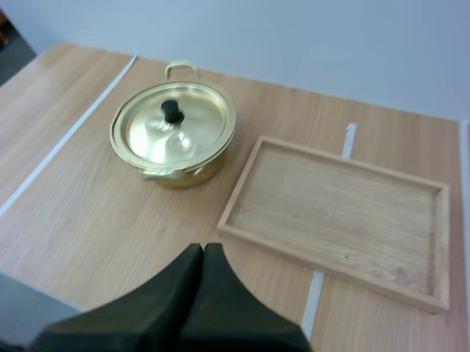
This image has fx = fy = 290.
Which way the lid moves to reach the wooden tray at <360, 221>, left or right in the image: right.
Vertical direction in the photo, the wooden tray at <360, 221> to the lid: up.
